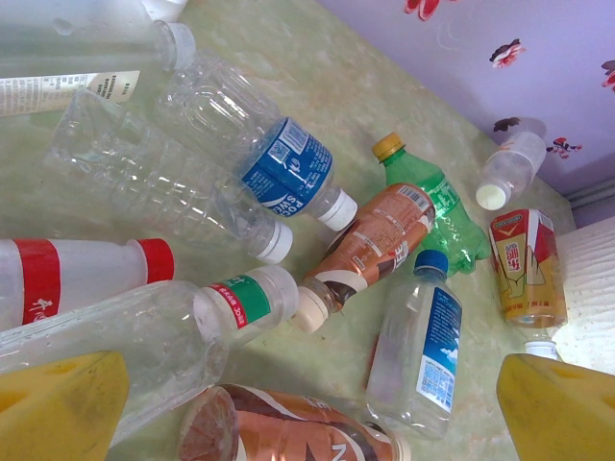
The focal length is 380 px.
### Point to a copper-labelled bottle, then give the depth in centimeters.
(279,428), 18.8 cm

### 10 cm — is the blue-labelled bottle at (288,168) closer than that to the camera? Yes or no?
no

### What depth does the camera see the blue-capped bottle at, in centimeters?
29.0 cm

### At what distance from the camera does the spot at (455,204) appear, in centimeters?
37.2 cm

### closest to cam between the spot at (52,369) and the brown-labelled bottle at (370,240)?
the spot at (52,369)

